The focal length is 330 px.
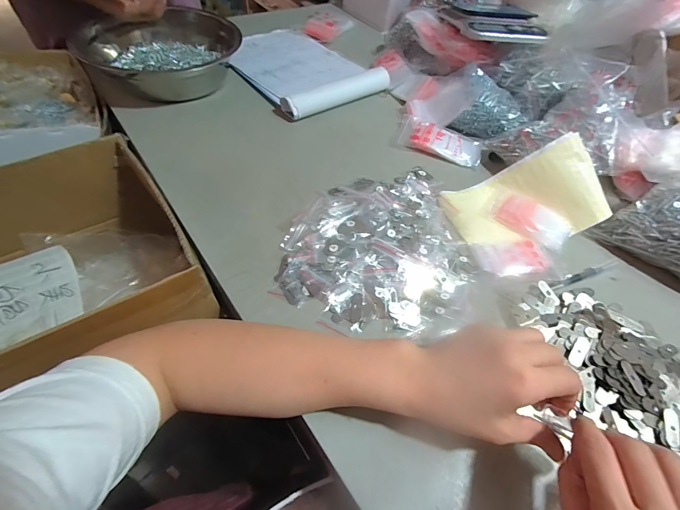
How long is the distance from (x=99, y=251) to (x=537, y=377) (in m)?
0.572

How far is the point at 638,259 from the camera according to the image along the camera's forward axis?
16.85 inches

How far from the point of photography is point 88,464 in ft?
0.675

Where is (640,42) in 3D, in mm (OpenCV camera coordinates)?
(482, -340, 501)

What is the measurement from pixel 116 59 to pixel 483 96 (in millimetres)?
605

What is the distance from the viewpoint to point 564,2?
61.2 centimetres

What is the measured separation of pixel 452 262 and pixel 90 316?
363 mm

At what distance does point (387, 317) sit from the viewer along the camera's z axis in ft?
1.169

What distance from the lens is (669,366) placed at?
33.4 cm

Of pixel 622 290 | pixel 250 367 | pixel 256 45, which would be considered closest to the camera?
pixel 250 367

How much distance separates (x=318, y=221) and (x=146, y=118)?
0.346m

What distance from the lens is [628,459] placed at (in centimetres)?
20.4

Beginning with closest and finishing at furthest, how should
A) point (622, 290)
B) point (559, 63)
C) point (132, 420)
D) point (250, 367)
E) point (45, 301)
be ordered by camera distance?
point (132, 420) → point (250, 367) → point (622, 290) → point (45, 301) → point (559, 63)

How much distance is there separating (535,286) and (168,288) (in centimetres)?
40.3

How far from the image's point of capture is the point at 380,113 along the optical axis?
594 mm

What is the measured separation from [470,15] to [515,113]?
7.31 inches

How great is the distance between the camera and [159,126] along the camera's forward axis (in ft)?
1.749

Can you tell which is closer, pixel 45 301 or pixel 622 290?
pixel 622 290

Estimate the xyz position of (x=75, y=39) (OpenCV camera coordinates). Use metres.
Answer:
(-0.390, -0.320, 0.510)

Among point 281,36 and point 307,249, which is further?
point 281,36

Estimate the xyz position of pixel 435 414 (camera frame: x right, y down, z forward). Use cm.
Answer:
(7.5, 12.3, 25.5)

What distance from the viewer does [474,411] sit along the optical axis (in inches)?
9.57

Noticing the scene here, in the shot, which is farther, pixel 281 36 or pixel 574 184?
pixel 281 36
